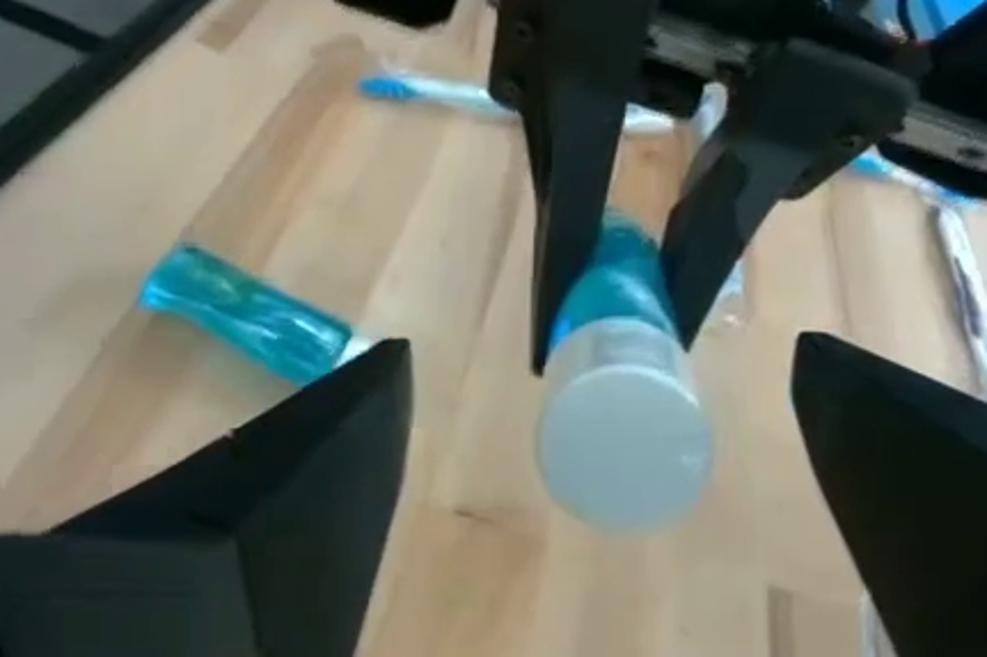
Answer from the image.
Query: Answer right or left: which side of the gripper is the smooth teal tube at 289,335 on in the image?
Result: Left
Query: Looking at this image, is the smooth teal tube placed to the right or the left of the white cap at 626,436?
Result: Left
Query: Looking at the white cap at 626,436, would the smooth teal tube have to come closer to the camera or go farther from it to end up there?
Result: Closer
